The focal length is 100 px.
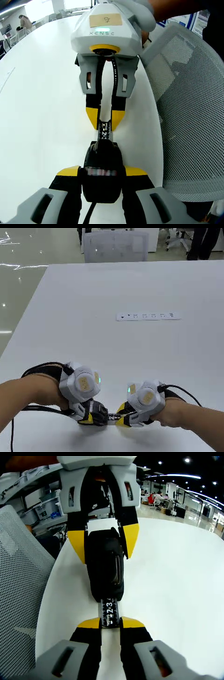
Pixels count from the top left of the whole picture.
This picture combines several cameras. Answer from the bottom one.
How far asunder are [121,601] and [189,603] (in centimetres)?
12.2

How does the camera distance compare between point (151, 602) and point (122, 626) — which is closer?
point (122, 626)

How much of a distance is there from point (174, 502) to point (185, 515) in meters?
0.952

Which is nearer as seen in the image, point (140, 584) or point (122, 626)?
point (122, 626)

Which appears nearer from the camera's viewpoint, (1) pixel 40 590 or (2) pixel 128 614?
(2) pixel 128 614

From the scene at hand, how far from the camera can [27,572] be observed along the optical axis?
15.0cm

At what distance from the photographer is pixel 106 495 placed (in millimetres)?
803

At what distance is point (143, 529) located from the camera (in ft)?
1.071

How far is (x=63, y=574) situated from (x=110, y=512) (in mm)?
852

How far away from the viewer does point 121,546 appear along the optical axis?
0.397 feet

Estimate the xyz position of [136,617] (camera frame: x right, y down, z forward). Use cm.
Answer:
(3.3, 6.8, 12.2)

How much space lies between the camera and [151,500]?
3652 mm

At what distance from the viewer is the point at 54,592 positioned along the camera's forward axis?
6.10 inches

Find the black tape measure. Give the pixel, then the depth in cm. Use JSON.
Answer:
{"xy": [106, 563], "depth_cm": 11.0}

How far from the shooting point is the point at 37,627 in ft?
0.343

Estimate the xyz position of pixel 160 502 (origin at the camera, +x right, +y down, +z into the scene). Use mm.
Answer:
(2208, -3058, 3385)

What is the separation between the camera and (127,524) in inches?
4.26

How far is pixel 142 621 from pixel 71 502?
0.177 m
